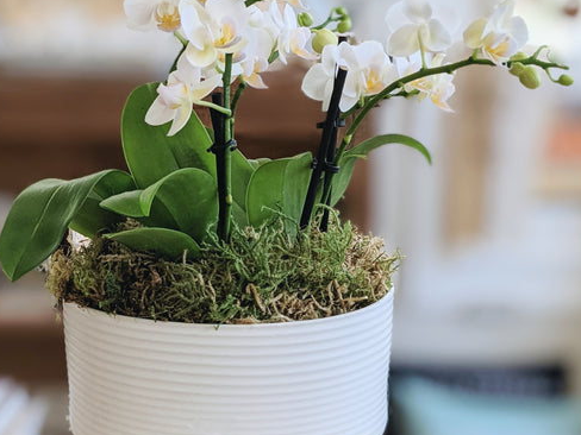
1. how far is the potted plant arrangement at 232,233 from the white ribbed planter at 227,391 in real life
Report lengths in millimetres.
approx 89mm
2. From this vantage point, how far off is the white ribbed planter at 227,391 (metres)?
The camera is 0.783m from the white ribbed planter at 227,391.
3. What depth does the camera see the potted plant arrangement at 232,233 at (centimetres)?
81.4cm.
